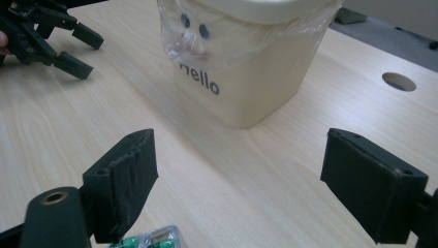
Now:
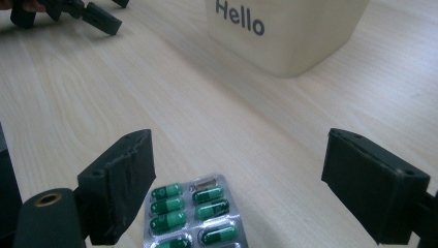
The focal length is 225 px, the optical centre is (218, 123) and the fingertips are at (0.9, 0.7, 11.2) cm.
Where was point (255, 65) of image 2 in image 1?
[214, 116]
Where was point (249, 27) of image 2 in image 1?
[207, 86]
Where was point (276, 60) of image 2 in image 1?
[230, 115]
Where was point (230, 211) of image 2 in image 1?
out of view
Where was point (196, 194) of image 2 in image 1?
[150, 247]
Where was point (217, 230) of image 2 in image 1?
out of view
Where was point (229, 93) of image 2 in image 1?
[189, 144]
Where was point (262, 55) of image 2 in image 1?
[219, 109]
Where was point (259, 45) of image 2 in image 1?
[216, 102]
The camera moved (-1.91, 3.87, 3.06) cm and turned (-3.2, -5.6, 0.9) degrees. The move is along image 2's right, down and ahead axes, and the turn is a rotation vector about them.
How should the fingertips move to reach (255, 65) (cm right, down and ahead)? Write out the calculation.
In image 1: (214, 116)
Lens distortion: small
Corrected for the turn = (214, 116) rotated by (3.2, 5.6, -0.9) degrees = (236, 103)
Shift in y = 103 - 65 = 38 px
Pixels from centre = 103 - 123 = -20 px
Depth = (focal length * move down - pixels from centre * move ahead) / shift = (225 * 3.87 - (-20) * 3.06) / 38 = (870.75 - (-61.2)) / 38 = 931.95 / 38 = 24.5 cm
Right of the camera = (x - centre x) * depth / focal length = (255 - 218) * 24.5 / 225 = 4.0 cm
Down from the camera = (y - centre y) * depth / focal length = (65 - 123) * 24.5 / 225 = -6.3 cm
Offset = (right, down, depth) - fingertips = (4.0, -6.3, 24.5) - (0.9, 0.7, 11.2) = (3.1, -7.0, 13.3) cm
If I closed now, would that point be between the fingertips? no
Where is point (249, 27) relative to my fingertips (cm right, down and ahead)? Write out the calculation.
In image 1: (207, 86)
Lens distortion: small
Corrected for the turn = (207, 86) rotated by (3.2, 5.6, -0.9) degrees = (228, 73)
Shift in y = 73 - 27 = 46 px
Pixels from centre = 73 - 123 = -50 px
Depth = (focal length * move down - pixels from centre * move ahead) / shift = (225 * 3.87 - (-50) * 3.06) / 46 = (870.75 - (-153)) / 46 = 1023.75 / 46 = 22.3 cm
Right of the camera = (x - centre x) * depth / focal length = (249 - 218) * 22.3 / 225 = 3.1 cm
Down from the camera = (y - centre y) * depth / focal length = (27 - 123) * 22.3 / 225 = -9.5 cm
Offset = (right, down, depth) - fingertips = (3.1, -9.5, 22.3) - (0.9, 0.7, 11.2) = (2.2, -10.2, 11.1) cm
If I closed now, would that point be between the fingertips? no
